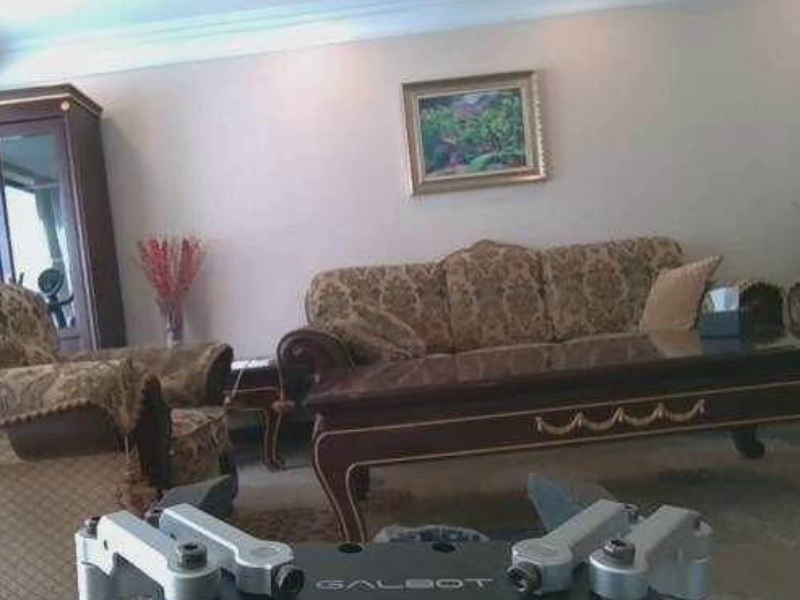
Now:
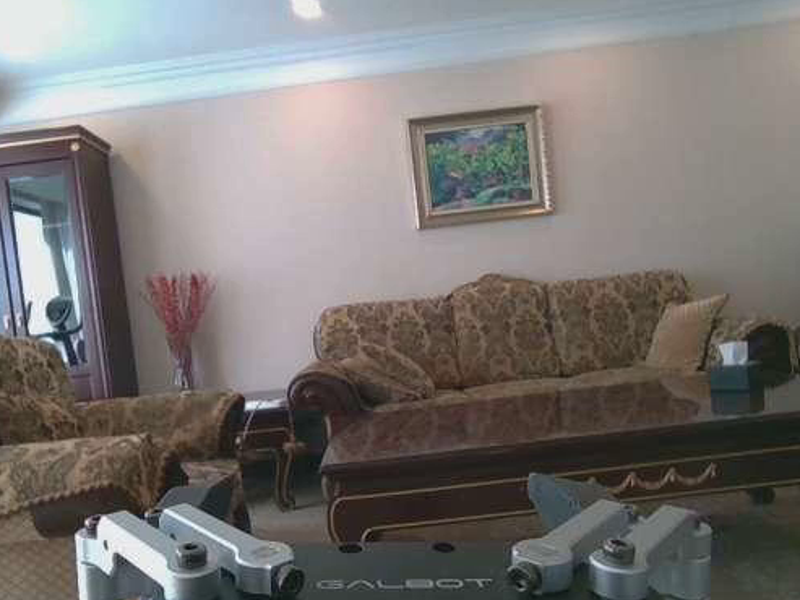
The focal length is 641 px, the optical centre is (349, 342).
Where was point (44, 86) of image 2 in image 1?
[35, 47]
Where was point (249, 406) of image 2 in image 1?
[238, 365]
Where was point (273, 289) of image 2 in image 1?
[265, 254]
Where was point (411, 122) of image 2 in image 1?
[405, 87]
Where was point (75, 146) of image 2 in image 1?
[65, 105]
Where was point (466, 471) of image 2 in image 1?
[452, 405]
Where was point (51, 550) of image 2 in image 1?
[29, 477]
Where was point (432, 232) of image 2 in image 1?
[425, 198]
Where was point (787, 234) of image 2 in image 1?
[782, 202]
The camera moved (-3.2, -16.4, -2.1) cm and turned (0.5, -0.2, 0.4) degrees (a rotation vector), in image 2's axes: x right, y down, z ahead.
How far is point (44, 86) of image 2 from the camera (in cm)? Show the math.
Match in image 1: (35, 47)
Lens distortion: small
Without the rotation = (35, 47) rotated by (-0.5, 0.2, -0.4) degrees = (37, 56)
Disparity in y = 56 − 86 = -30 px
Pixels from centre = 56 − 342 = -286 px
Depth = (focal length × move down − pixels from centre × move ahead) / disparity = (641 × (-16.4) − (-286) × (-2.1)) / (-30) = (-10512.4 − 600.6) / (-30) = -11113 / (-30) = 370.4 cm
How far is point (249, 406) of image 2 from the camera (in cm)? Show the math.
Match in image 1: (238, 365)
Lens distortion: small
Without the rotation = (238, 365) rotated by (-0.5, 0.2, -0.4) degrees = (240, 371)
Disparity in y = 371 − 406 = -35 px
Pixels from centre = 371 − 342 = 29 px
Depth = (focal length × move down − pixels from centre × move ahead) / disparity = (641 × (-16.4) − 29 × (-2.1)) / (-35) = (-10512.4 − (-60.9)) / (-35) = -10451.5 / (-35) = 298.6 cm
